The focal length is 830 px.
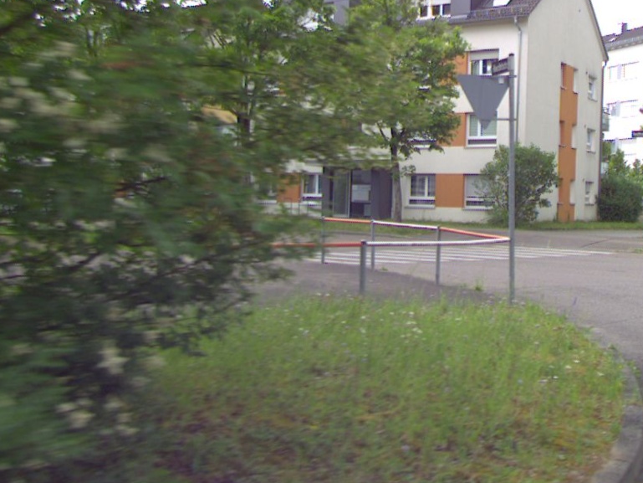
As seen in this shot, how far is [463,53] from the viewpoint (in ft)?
123

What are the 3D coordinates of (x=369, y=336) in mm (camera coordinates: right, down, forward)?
(419, 777, 7039)

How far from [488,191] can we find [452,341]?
1109 inches

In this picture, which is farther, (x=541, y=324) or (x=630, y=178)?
(x=630, y=178)

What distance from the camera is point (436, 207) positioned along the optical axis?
3847 cm

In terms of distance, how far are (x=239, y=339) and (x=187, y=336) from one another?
410 millimetres

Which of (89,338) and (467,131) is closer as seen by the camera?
(89,338)

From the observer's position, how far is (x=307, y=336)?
681cm

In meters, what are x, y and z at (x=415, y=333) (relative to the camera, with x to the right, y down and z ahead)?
(0.84, 0.78, 7.27)

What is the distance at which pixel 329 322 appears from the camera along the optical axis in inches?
306

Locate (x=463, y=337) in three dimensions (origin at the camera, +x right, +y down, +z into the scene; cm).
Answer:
(124, 80, 713)

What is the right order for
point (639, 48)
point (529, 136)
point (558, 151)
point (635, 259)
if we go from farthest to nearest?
point (639, 48), point (558, 151), point (529, 136), point (635, 259)

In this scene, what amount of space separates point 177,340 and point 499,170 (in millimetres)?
28771

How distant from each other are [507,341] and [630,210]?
39.0 metres

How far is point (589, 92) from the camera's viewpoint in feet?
138

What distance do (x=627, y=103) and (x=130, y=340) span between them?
199ft

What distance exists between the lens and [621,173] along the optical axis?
54604mm

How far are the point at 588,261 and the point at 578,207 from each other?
22.7 m

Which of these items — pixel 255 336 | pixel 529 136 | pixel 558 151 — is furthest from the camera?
pixel 558 151

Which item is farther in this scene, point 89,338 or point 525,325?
point 525,325

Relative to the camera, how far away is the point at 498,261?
64.3 ft

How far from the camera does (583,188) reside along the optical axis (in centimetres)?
4200

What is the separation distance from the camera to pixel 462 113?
37523mm
